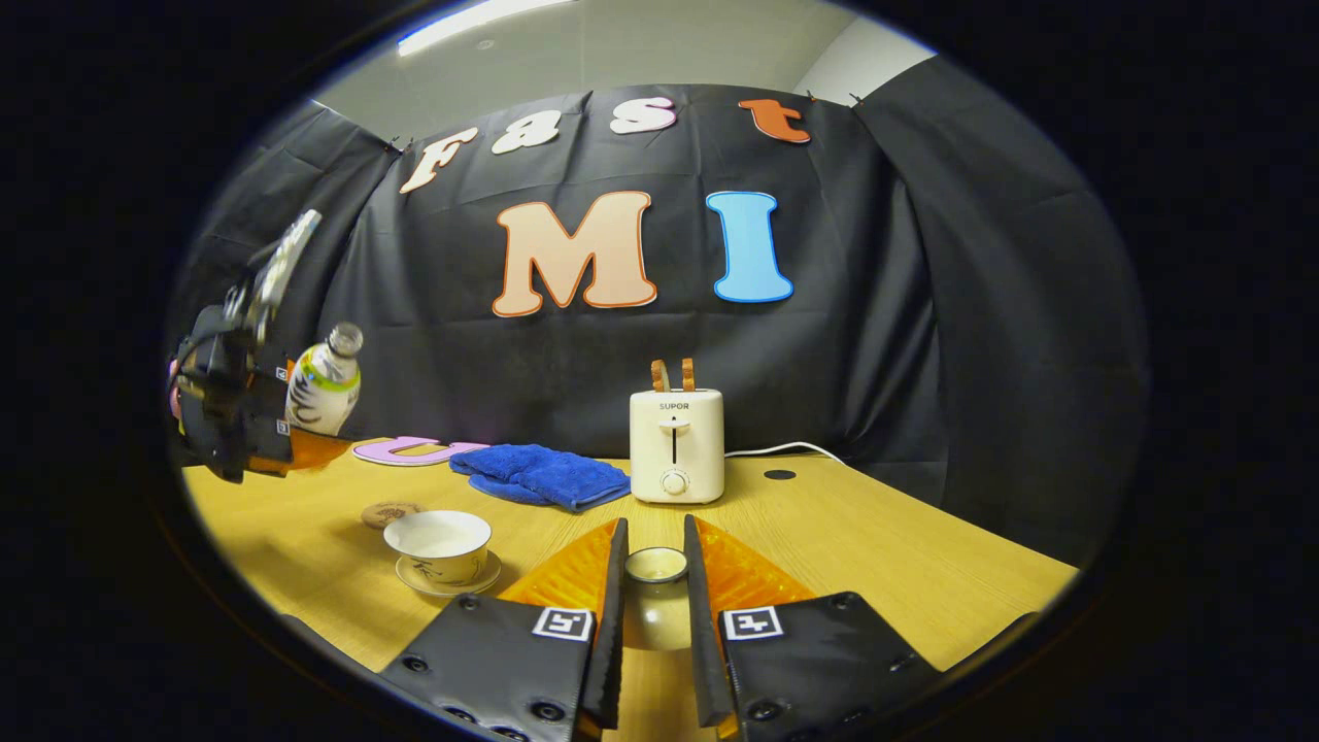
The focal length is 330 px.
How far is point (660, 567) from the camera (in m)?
0.11
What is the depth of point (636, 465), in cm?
45.3
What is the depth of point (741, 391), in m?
0.68
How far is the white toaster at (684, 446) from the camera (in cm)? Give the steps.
True size ≈ 13.1 cm
Opposite edges: (630, 446), (723, 446)
Size in pixels = 723 - 630 = 93 px
Distance = focal length * true size / size in pixels = 330 * 13.1 / 93 = 46.5 cm
